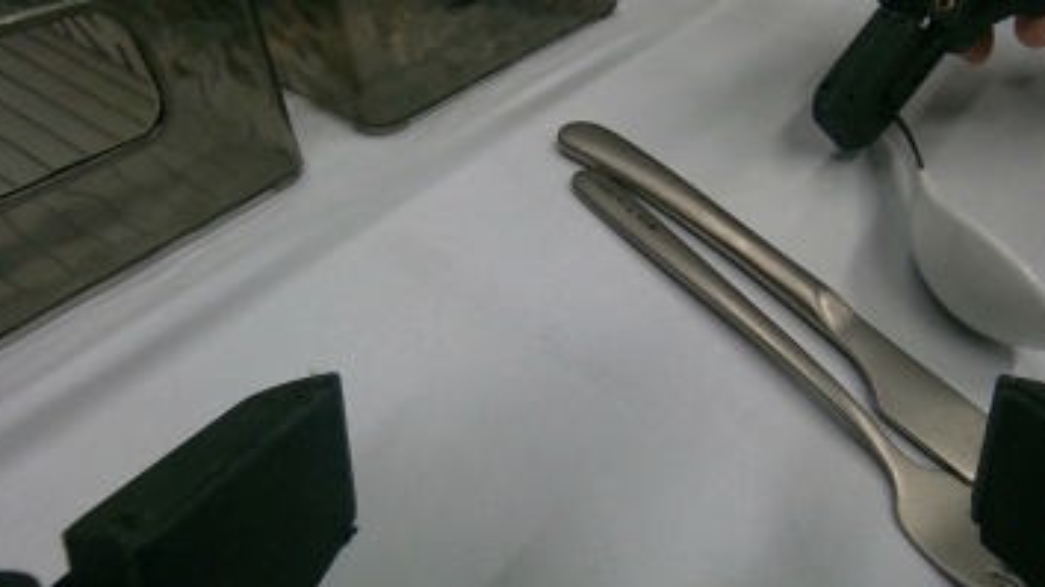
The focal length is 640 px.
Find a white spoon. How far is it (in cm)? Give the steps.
Pixel: (984, 284)
Opposite edges: (928, 286), (984, 229)
Span in the image = sqrt((984 - 928)**2 + (286 - 229)**2) = 80 px
Physical span ~ 2.0 cm
Distance = focal length * physical span / span in the image = 640 * 2.0 / 80 = 16.0 cm
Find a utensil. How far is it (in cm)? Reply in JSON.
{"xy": [928, 494], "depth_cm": 14.1}
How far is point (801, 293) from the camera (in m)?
0.175
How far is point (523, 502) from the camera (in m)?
0.134
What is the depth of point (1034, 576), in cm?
7.2
